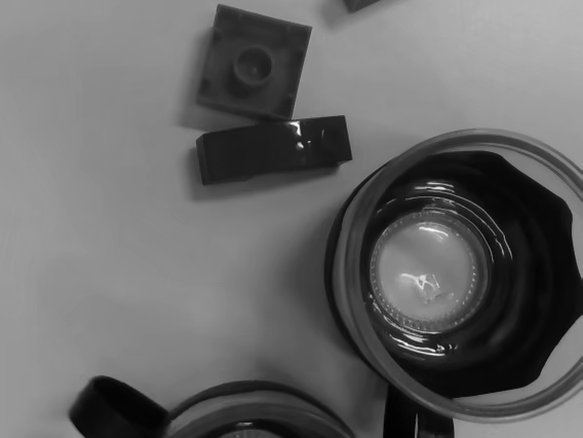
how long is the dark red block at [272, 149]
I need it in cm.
5.0 centimeters

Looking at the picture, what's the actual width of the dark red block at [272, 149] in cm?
1.7 centimeters

